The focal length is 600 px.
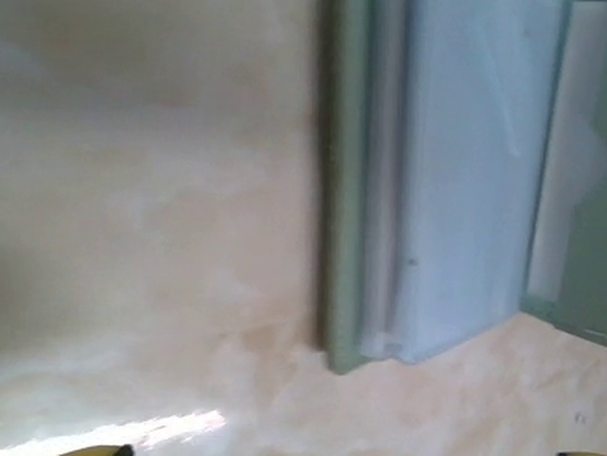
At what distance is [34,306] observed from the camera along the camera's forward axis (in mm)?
110

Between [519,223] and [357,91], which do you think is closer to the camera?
[357,91]

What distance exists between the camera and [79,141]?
10.9 cm

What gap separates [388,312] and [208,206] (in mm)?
55

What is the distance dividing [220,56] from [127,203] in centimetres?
3.5

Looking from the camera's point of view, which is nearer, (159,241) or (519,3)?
(159,241)

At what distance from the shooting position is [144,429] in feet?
0.423

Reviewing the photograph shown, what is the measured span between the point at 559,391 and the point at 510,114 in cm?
15.3

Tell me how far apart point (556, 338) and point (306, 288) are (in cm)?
14.4

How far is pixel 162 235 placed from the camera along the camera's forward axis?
12.2 centimetres

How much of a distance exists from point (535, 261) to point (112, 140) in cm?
13.2

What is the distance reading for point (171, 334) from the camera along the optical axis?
12.8 cm

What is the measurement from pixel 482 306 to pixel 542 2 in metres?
0.086

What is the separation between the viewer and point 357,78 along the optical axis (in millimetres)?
140

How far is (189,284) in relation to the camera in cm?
12.9

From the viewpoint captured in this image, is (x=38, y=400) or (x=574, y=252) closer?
(x=38, y=400)

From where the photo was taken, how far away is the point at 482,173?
0.157 meters

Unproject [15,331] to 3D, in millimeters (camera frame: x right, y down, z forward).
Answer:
(-52, 19, 109)

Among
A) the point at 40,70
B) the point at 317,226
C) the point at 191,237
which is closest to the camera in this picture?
the point at 40,70

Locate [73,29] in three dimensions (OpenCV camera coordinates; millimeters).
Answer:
(-39, -33, 105)

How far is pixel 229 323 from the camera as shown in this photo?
13.7 centimetres

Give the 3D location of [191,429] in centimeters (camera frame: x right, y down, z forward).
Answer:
(-2.6, 4.6, 13.7)

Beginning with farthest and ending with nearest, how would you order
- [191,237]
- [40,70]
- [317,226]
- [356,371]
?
[356,371]
[317,226]
[191,237]
[40,70]
